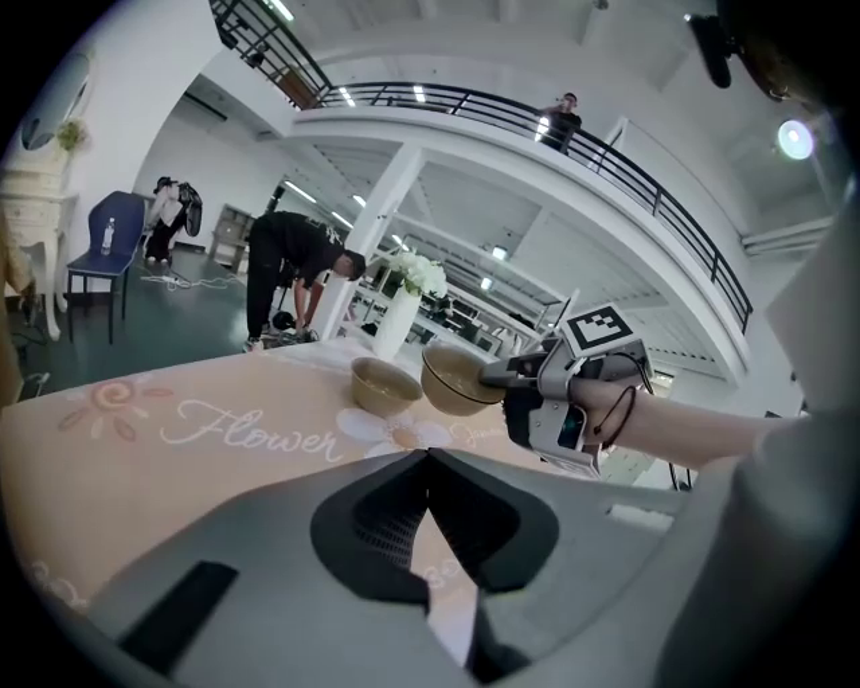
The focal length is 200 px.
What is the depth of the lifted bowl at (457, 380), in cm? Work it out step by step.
Physical size ≈ 11.1 cm
Opposite edges: (432, 342), (477, 413)
Size in the image = √((477 − 432)² + (413 − 342)²) = 84 px
Depth = focal length × physical size ÷ size in the image = 200 × 11.1 ÷ 84 = 26.4 cm
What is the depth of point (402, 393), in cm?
33.6
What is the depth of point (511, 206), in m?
2.281
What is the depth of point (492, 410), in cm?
53.6
